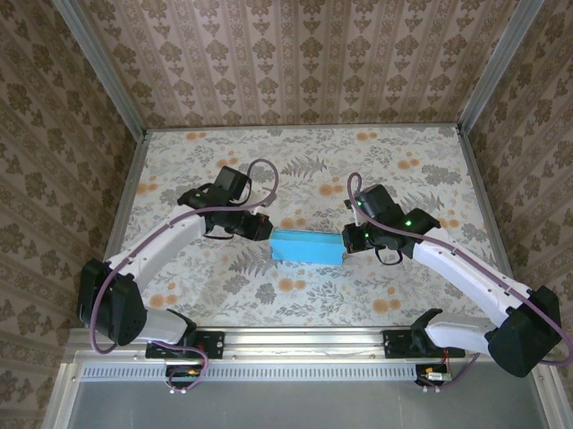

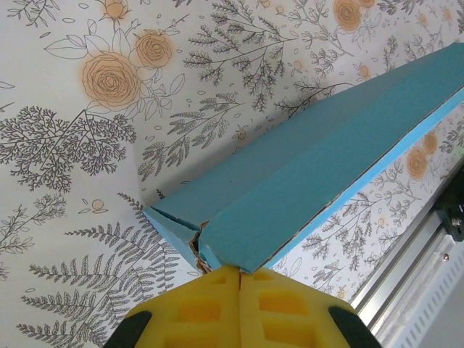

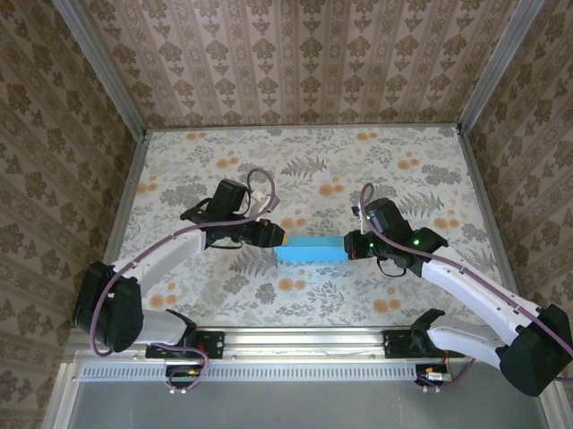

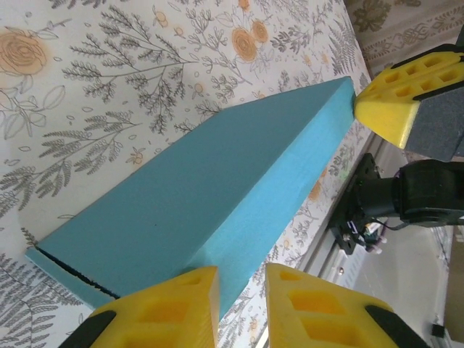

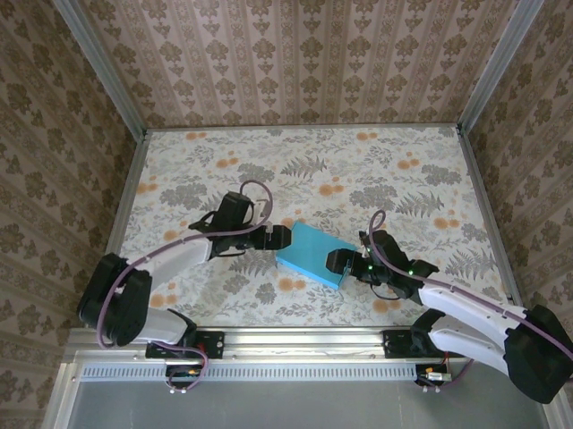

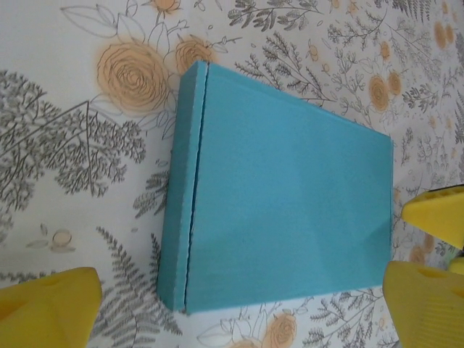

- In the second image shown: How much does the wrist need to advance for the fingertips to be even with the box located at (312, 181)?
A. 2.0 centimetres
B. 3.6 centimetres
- B
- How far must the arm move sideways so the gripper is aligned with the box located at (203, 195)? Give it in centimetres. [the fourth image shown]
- left by 1.6 centimetres
